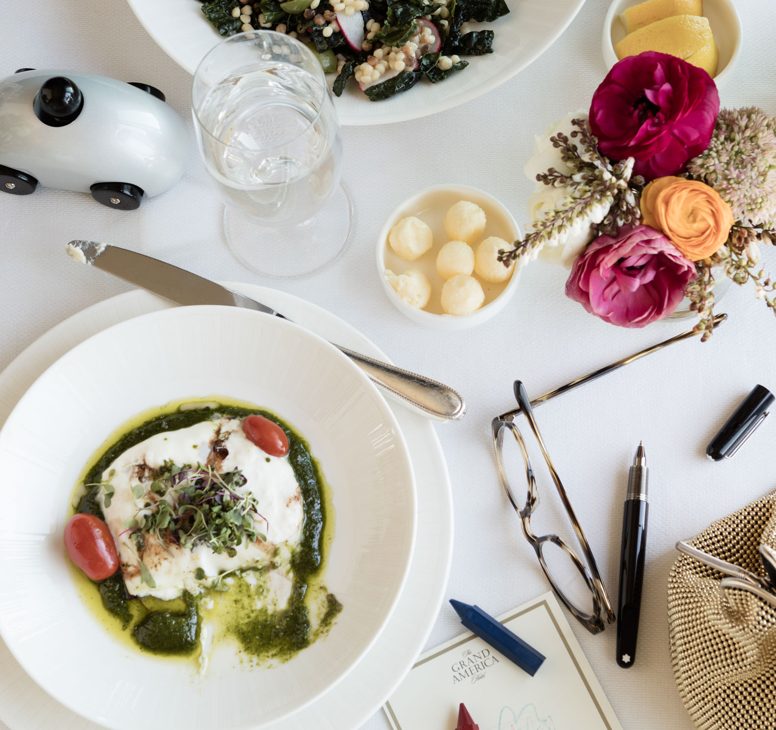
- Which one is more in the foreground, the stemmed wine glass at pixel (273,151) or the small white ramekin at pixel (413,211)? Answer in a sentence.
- Looking at the stemmed wine glass at pixel (273,151) and the small white ramekin at pixel (413,211), what sits nearer the lens is the stemmed wine glass.
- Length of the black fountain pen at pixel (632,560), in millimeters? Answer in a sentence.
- The estimated length of the black fountain pen at pixel (632,560) is 123 millimeters.
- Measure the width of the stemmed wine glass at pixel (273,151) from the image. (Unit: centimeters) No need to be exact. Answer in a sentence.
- A gripper closing on the stemmed wine glass at pixel (273,151) needs an opening of about 7 centimeters.
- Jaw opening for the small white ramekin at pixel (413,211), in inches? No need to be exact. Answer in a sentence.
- In reality, the small white ramekin at pixel (413,211) is 3 inches wide.
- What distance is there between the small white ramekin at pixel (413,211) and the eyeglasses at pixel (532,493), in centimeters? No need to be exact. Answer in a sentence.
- The small white ramekin at pixel (413,211) and the eyeglasses at pixel (532,493) are 17 centimeters apart.
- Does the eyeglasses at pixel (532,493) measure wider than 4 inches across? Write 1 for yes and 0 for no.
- 1
